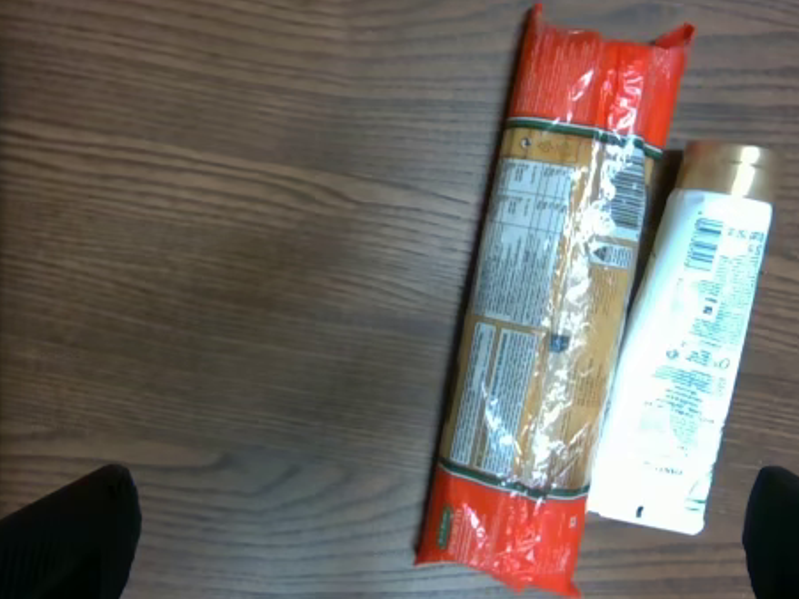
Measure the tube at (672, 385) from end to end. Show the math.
Physical size ≈ 21.0 cm
Edges: (642, 523), (727, 144)
Size in pixels = √((727 − 642)² + (523 − 144)²) = 388 px
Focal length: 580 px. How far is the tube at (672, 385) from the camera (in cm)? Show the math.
Distance = focal length × physical size ÷ size in pixels = 580 × 21.0 ÷ 388 = 31.4 cm
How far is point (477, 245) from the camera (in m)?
0.32
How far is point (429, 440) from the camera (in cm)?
32.8
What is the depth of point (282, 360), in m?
0.32
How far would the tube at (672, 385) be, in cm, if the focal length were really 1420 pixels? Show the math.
Distance = focal length × physical size ÷ size in pixels = 1420 × 21.0 ÷ 388 = 76.9 cm
